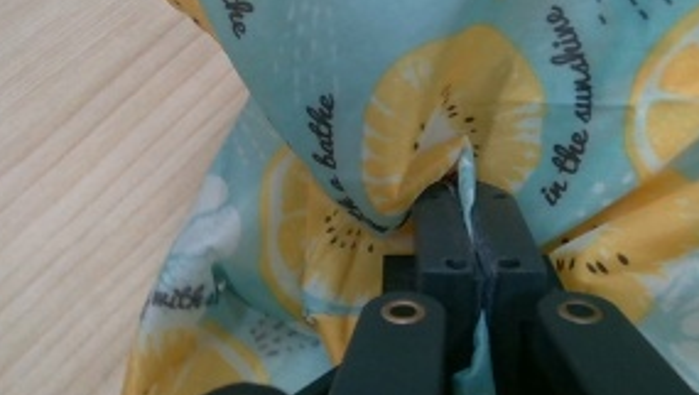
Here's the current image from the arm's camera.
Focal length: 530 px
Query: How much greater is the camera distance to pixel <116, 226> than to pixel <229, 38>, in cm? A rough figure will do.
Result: approx. 6cm
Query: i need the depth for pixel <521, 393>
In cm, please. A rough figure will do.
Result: approx. 8cm
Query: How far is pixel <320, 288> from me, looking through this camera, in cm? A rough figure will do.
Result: approx. 11cm
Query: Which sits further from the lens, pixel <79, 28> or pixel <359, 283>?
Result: pixel <79, 28>
